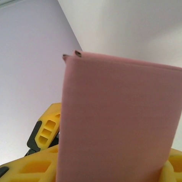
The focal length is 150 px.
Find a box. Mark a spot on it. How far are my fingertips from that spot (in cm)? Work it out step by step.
Where the fingertips would meet: pixel (103, 148), depth ≈ 9.4 cm
Box: pixel (123, 122), depth ≈ 5.4 cm
Ahead = object depth − fingertip depth = 5.4 − 9.4 = -4.0 cm
Right of the fingertips ≈ 0.7 cm
Down from the fingertips ≈ -2.4 cm
Straight-line distance = √(ahead² + right² + down²) = √((-4.0)² + 0.7² + (-2.4)²) = 4.7 cm
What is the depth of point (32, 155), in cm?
7.3
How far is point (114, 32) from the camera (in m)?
0.32
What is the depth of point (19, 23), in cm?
68.4
